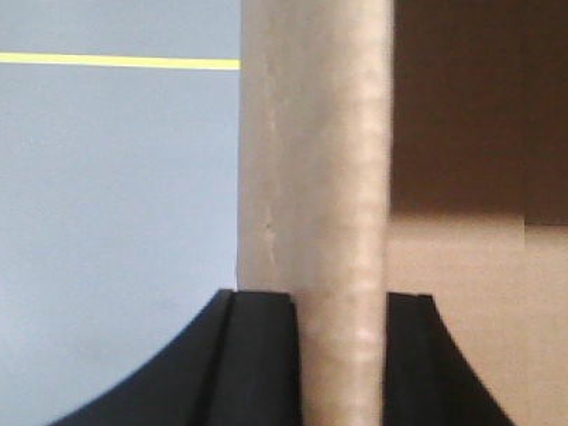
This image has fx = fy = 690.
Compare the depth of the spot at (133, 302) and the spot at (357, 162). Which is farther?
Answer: The spot at (133, 302).
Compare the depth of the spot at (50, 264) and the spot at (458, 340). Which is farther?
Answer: The spot at (50, 264).
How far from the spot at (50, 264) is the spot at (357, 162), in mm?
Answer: 1091 millimetres.
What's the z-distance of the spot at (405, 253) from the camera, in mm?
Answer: 336 millimetres.
